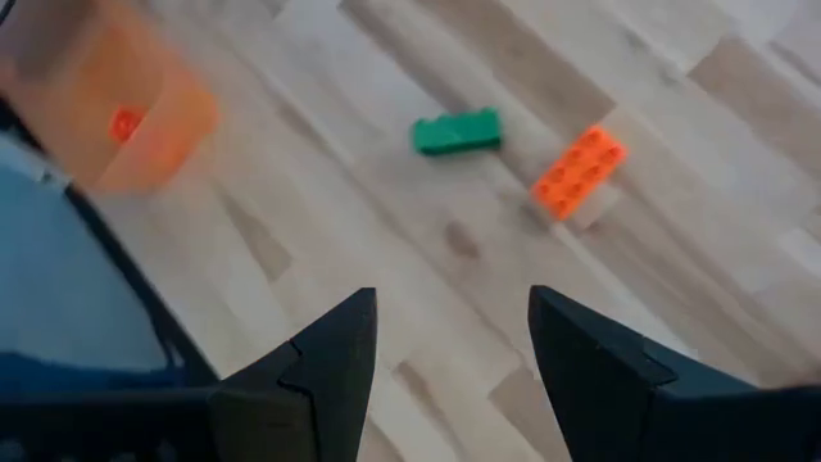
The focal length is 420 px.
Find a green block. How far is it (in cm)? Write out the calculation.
Position in the image: (456, 132)
Opposite edges: (412, 137), (501, 127)
Span in pixels = sqrt((501 - 412)**2 + (137 - 127)**2) = 90 px
Real span ~ 6.6 cm
Depth = focal length * real span / span in pixels = 420 * 6.6 / 90 = 30.8 cm
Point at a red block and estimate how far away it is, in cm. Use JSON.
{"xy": [580, 170], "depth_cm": 29.0}
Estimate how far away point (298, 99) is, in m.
0.371
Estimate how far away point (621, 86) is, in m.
0.301
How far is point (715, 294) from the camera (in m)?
0.284
